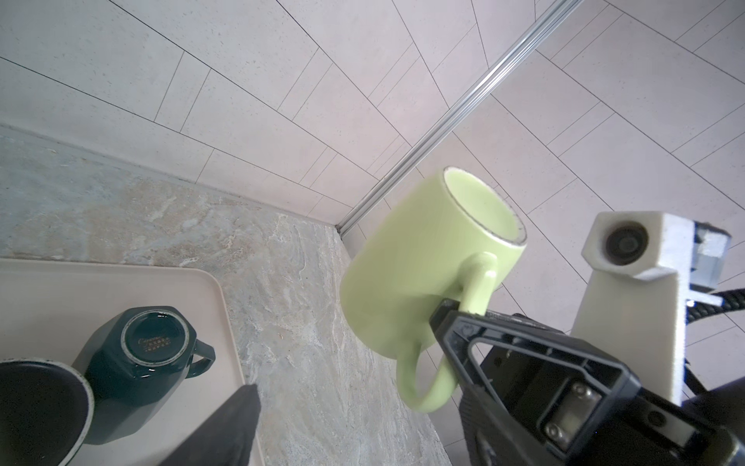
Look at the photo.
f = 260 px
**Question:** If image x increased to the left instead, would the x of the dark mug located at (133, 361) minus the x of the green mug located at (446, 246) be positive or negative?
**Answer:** positive

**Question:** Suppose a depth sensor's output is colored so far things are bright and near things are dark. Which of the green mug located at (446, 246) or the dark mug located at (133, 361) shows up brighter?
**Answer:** the dark mug

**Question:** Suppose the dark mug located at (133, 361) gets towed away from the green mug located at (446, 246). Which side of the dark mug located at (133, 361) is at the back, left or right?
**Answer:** right

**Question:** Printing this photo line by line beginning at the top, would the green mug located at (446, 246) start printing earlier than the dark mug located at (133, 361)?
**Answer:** yes

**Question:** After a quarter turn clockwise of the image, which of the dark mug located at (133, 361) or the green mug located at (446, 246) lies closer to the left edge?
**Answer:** the dark mug

